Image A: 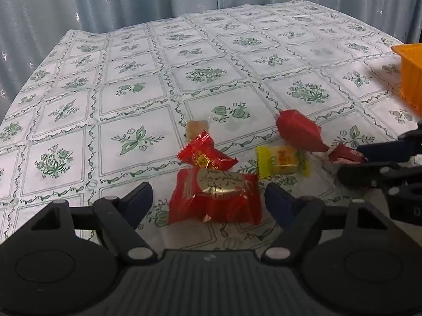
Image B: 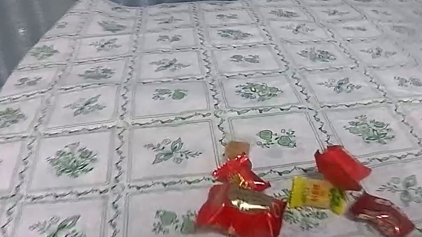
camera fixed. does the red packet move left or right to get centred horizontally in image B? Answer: left
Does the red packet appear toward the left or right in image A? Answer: right
